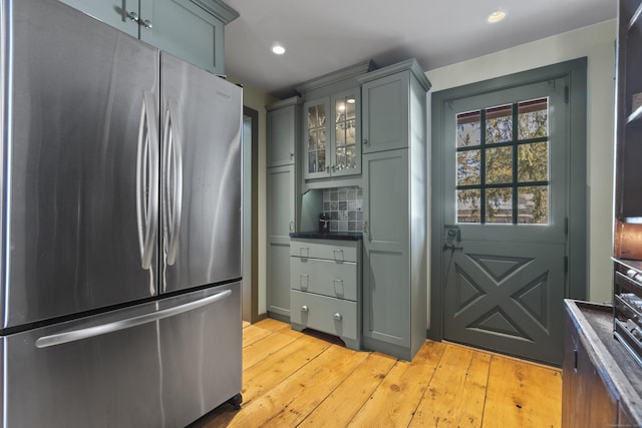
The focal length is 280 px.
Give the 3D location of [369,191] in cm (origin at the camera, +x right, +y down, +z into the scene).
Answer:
(41, -19, 239)

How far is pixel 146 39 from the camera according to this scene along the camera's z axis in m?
1.44

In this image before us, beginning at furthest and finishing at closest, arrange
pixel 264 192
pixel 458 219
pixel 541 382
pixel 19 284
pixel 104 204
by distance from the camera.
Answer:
pixel 264 192
pixel 458 219
pixel 541 382
pixel 104 204
pixel 19 284

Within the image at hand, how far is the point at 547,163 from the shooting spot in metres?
2.14

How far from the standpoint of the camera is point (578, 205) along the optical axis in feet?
6.61

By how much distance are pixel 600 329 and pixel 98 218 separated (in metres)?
1.82

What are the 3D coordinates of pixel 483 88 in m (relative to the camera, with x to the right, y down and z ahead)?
(1.35, -1.05, 2.35)

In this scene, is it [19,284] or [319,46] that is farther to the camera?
[319,46]

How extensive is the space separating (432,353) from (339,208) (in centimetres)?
160

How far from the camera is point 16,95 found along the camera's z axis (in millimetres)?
896

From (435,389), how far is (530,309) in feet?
3.40

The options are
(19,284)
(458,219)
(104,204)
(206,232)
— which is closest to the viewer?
(19,284)

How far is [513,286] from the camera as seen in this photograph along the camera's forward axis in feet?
7.37

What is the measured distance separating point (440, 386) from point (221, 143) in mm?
2050

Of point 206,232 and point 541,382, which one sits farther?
point 541,382

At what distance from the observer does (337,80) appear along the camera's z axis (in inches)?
104

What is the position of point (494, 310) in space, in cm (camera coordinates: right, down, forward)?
(143, 79, 232)

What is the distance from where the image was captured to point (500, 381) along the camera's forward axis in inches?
75.1

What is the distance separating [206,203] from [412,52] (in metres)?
2.04

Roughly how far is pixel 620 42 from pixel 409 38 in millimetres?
1417

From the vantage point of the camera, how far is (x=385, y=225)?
7.53ft

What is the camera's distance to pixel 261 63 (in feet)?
8.19

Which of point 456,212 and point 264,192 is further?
point 264,192
